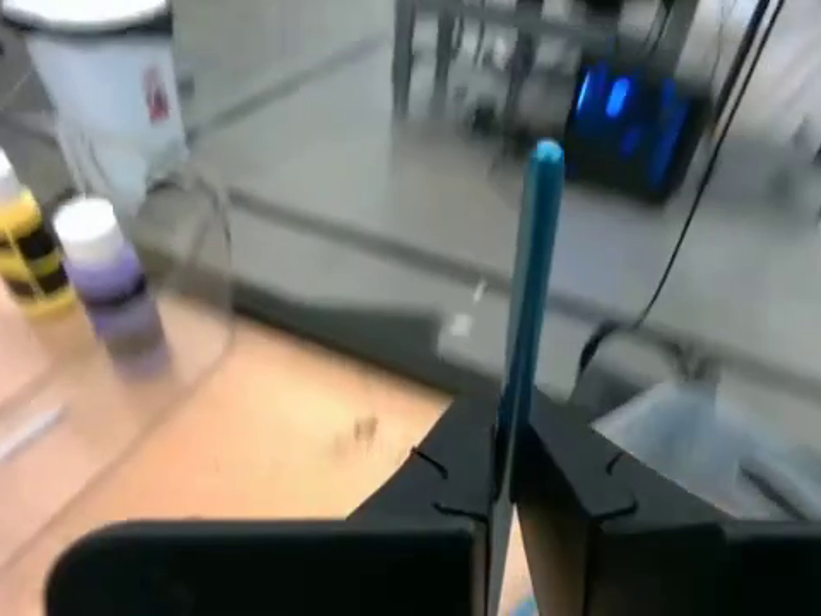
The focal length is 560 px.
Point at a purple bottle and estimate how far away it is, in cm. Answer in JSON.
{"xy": [105, 271], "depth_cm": 28.1}
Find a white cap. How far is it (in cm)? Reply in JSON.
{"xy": [86, 223], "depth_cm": 27.0}
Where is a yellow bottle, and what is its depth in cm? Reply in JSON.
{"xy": [2, 207], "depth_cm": 30.7}
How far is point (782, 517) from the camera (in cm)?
25.1
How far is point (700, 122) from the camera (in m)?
2.019
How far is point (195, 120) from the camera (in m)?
2.396
